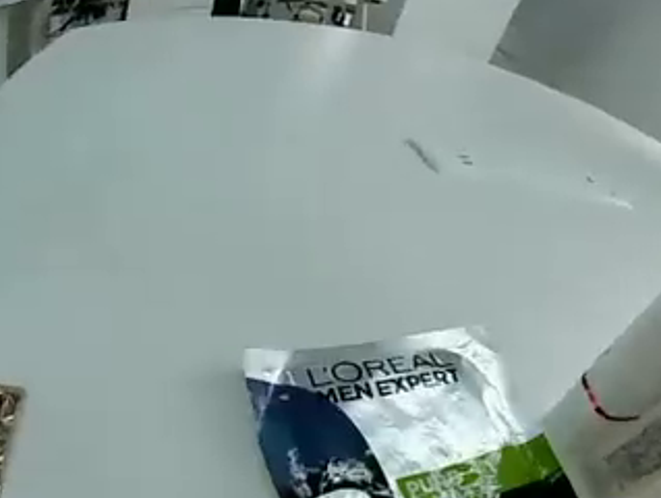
The point at (380, 318) has a depth from the camera of 0.202 metres.
The image puts the point at (191, 461) at a depth of 0.133 metres.
A straight line from the point at (233, 247) to the point at (336, 353) would be 0.082 metres long.
The distance separating the point at (639, 119) and the point at (380, 318) is roughly 2.801 metres.
